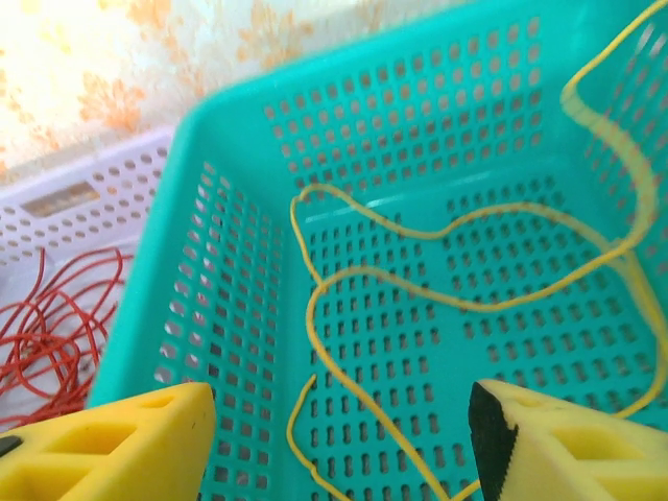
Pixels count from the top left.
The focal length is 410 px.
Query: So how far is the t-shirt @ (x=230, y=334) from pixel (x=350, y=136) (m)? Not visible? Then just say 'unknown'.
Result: unknown
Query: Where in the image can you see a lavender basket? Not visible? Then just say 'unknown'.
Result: (x=105, y=177)
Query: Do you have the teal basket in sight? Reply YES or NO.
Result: YES
